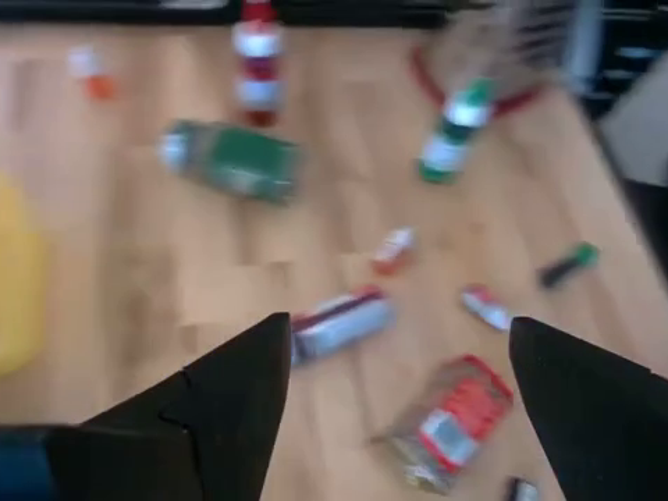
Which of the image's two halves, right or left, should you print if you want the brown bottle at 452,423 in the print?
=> right
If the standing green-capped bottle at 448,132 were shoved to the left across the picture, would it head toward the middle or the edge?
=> the middle
